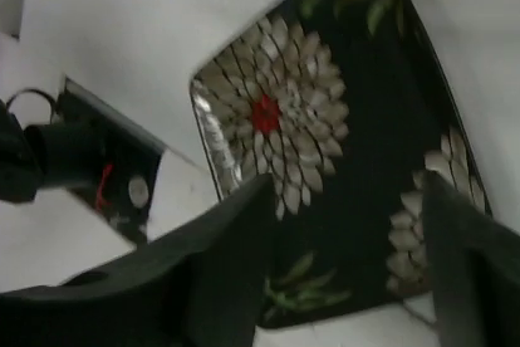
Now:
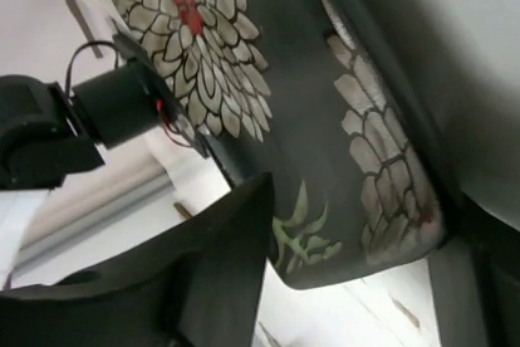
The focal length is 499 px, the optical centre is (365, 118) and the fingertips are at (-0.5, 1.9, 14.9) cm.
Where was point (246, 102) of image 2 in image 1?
[282, 188]
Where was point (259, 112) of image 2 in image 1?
[294, 198]
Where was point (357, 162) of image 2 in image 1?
[393, 244]
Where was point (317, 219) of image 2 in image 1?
[316, 278]
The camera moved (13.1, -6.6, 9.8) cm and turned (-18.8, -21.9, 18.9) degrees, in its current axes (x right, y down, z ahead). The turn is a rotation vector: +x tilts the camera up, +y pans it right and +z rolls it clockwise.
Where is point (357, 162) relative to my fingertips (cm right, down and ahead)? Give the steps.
Same point in image 1: (393, 244)
Lens distortion: small
With the camera's turn undone = (393, 244) rotated by (18.8, 21.9, -18.9) degrees = (610, 32)
Shift in x = 610 - 357 = 253 px
Pixels from centre = 610 - 365 = 245 px
Depth = (focal length * move right - pixels from centre * move ahead) / shift = (499 * 13.1 - 245 * 9.8) / 253 = (6536.9 - 2401) / 253 = 4135.9 / 253 = 16.3 cm
Right of the camera = (x - centre x) * depth / focal length = (357 - 365) * 16.3 / 499 = -0.3 cm
Down from the camera = (y - centre y) * depth / focal length = (162 - 118) * 16.3 / 499 = 1.4 cm
Offset = (right, down, depth) - fingertips = (-0.3, 1.4, 16.3) - (-0.5, 1.9, 14.9) = (0.2, -0.5, 1.4) cm
Between the fingers? maybe
